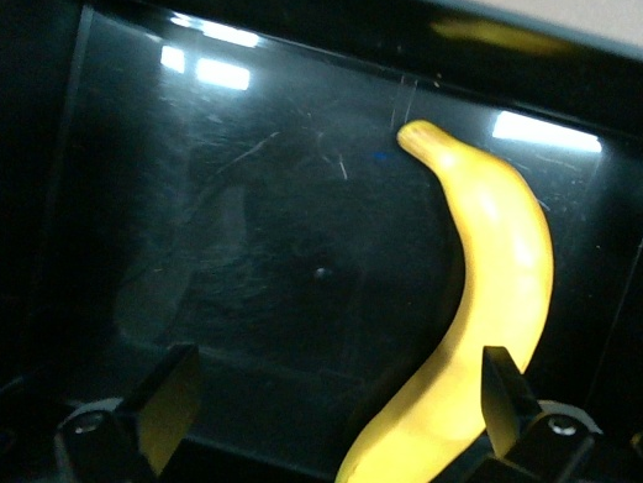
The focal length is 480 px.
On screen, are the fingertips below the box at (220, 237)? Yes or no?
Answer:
Yes
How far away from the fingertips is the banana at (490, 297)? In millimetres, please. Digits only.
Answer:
75
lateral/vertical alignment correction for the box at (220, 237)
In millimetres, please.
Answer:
left 67, up 31
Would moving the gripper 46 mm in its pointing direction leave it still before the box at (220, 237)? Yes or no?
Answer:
Yes
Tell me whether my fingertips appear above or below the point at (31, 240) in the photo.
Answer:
Below
